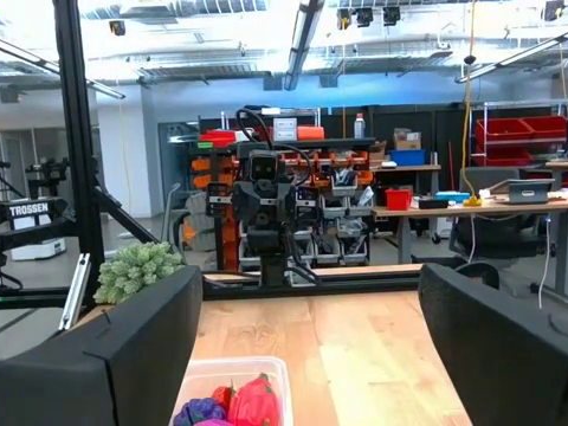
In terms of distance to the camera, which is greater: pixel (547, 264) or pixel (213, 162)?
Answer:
Pixel (547, 264)
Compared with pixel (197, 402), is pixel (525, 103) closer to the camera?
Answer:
No
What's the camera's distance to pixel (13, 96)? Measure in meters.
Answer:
4.58 metres
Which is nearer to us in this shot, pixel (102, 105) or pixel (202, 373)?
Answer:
Pixel (202, 373)
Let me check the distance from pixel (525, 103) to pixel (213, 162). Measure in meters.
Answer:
3.92 metres
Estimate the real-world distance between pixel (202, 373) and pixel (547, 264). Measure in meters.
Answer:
3.52 metres
